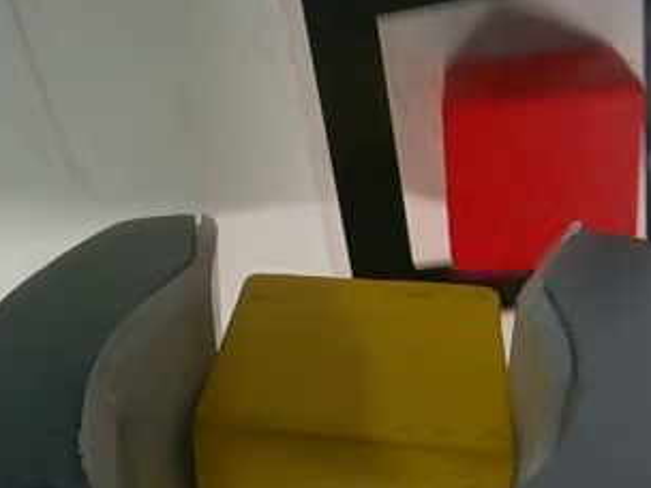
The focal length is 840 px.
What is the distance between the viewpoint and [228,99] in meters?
0.23

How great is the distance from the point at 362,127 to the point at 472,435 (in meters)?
0.14

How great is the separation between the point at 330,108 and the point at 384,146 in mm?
18

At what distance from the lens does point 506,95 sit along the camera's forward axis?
0.627 ft

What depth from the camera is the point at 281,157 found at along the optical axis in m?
0.24

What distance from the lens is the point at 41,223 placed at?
10.19 inches

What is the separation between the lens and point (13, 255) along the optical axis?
26.5cm

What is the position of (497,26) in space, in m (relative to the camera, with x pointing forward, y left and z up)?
(0.219, -0.042, 0.053)

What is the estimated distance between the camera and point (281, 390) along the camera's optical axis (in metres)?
0.11

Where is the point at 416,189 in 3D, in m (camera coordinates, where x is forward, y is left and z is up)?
(0.239, -0.025, 0.015)

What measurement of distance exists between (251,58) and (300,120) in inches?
0.85

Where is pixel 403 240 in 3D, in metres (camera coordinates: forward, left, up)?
(0.246, -0.022, 0.001)

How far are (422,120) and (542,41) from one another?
3.5cm

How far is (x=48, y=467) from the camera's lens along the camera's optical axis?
7.2cm

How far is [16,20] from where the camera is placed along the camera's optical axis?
23.2cm

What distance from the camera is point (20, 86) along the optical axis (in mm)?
240
